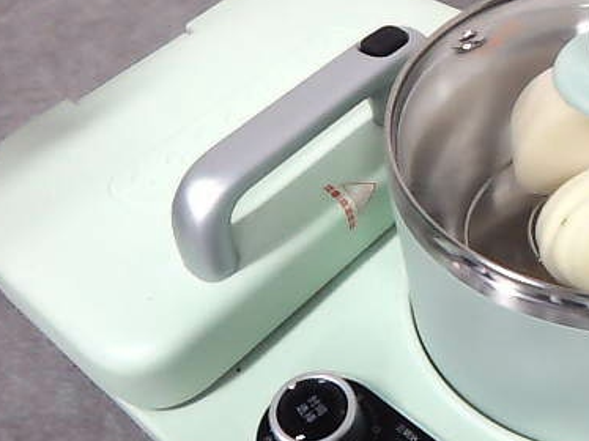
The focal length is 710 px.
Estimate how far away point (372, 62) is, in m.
0.292
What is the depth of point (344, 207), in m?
0.302
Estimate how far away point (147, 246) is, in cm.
29.4
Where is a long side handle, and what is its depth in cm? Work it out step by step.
Location: (359, 74)
Opposite edges: (180, 252), (398, 29)
Size in the image = √((398 - 180)² + (252 - 29)²) = 312 px
Actual size ≈ 13.1 cm
Depth = focal length × actual size / size in the image = 710 × 13.1 / 312 = 29.8 cm
